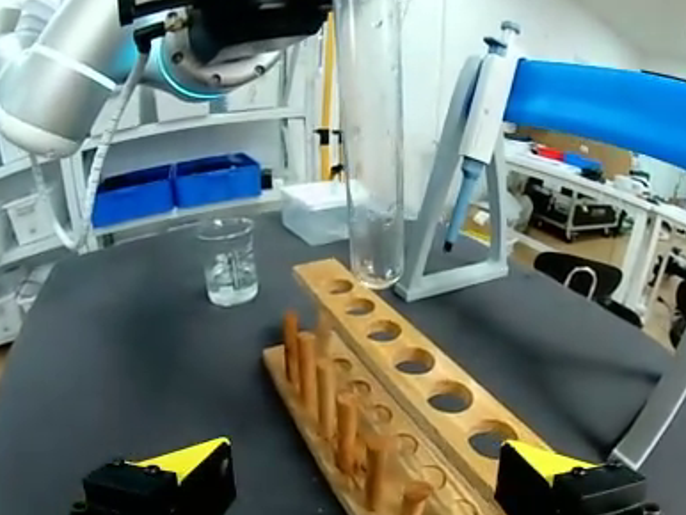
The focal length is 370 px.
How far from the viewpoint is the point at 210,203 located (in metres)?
1.686

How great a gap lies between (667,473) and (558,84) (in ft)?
1.062

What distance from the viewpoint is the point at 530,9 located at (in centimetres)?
270.0

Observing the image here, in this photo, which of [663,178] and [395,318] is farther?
[663,178]

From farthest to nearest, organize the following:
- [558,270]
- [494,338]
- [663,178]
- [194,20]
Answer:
[663,178]
[558,270]
[494,338]
[194,20]

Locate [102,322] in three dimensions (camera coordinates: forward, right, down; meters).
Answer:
(0.371, -0.285, 0.065)

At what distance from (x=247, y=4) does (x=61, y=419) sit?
12.95 inches

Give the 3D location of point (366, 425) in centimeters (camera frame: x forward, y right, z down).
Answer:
(22.5, 1.5, 10.8)

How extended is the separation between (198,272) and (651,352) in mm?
570

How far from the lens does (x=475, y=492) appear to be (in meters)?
0.174

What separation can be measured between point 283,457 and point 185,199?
1619 millimetres

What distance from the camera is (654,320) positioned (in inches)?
68.84

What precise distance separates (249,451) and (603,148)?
132.86 inches

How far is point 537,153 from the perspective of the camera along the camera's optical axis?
1.987m

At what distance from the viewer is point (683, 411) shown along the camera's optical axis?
0.214 meters

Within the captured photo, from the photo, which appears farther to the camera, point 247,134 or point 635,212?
point 247,134

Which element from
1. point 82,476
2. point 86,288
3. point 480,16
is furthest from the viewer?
point 480,16

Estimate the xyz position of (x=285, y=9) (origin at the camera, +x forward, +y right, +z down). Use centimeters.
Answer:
(15.4, -3.0, -12.3)

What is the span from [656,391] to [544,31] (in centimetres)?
401.6

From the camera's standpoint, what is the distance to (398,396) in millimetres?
166

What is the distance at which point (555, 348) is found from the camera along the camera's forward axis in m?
0.317

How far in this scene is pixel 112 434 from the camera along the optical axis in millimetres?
226
